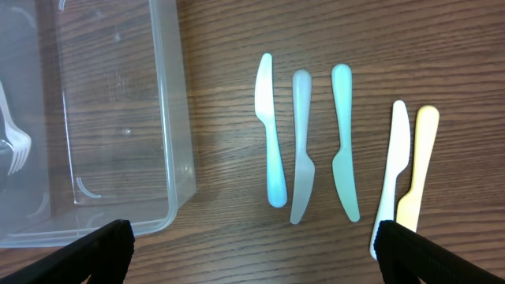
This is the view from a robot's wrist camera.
Q: What's the forward offset of the pale green knife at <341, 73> from the fingertips along the tool axis?
(A) 22.2 centimetres
(B) 44.6 centimetres
A: A
Q: What's the forward offset of the container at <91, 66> from the fingertips along the tool axis?
(A) 25.9 centimetres
(B) 37.0 centimetres
(C) 52.8 centimetres
(D) 18.2 centimetres
A: A
Q: What's the forward offset of the white plastic utensil at <302, 79> from the fingertips along the tool axis?
(A) 31.8 centimetres
(B) 15.9 centimetres
(C) 22.5 centimetres
A: C
Q: side-to-side offset of the pale green knife from fingertips
(A) 10.1 centimetres left
(B) 10.1 centimetres right
A: B
Q: To center the container on the gripper's axis, what sideways and vertical motion is required?
(A) 20.3 centimetres right, then 2.3 centimetres up
(B) 20.3 centimetres left, then 2.3 centimetres up
(C) 20.3 centimetres right, then 2.3 centimetres down
(D) 20.3 centimetres left, then 2.3 centimetres down
A: B
Q: quick check: the white plastic utensil at <302, 79> left or right of the tool tip
(A) right
(B) left
A: A
